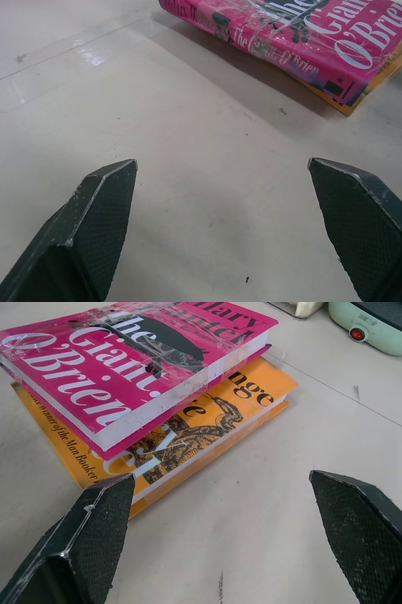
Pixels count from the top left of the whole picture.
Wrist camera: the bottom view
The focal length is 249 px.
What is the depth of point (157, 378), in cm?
19.5
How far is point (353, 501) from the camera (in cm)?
7.2
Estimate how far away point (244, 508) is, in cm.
21.7
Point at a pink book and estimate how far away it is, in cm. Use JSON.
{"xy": [126, 359], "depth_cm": 20.8}
